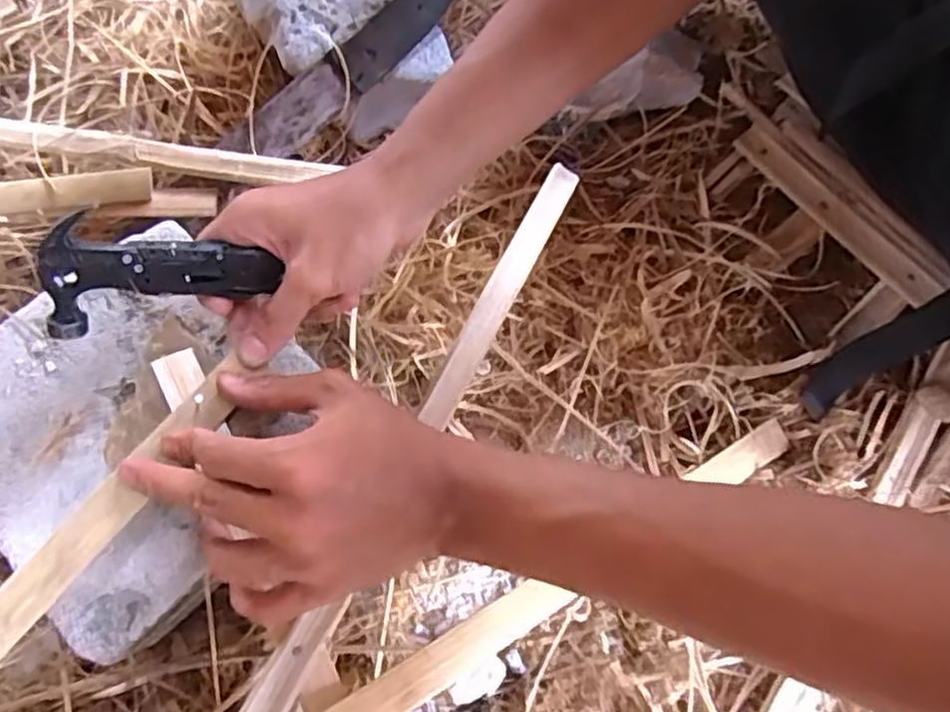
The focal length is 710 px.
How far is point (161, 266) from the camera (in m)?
0.377
